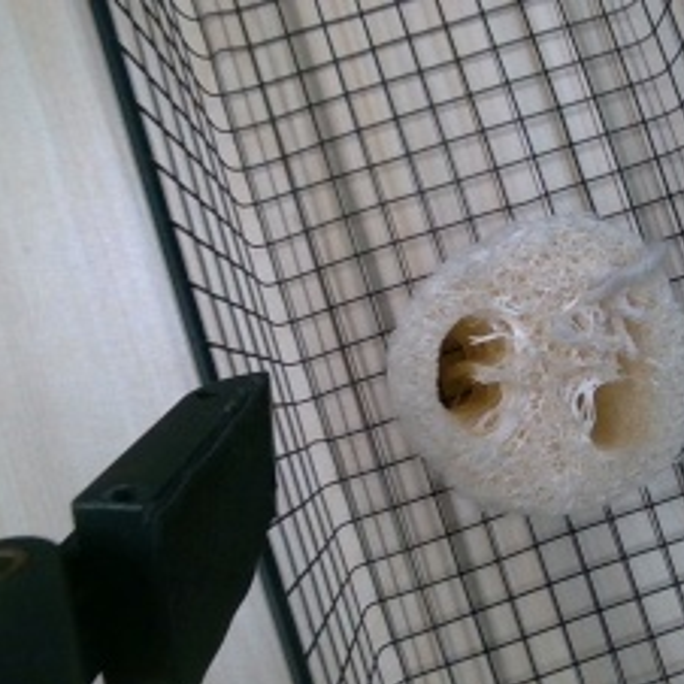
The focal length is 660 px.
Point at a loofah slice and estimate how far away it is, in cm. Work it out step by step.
Location: (546, 364)
Edge pixels: (405, 436), (683, 308)
Size in pixels = sqrt((683 - 405)^2 + (436 - 308)^2) = 306 px
Real size: about 6.0 cm
Depth = focal length * real size / size in pixels = 660 * 6.0 / 306 = 12.9 cm
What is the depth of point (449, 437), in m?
0.13
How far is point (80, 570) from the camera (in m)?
0.07
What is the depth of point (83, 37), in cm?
21.5
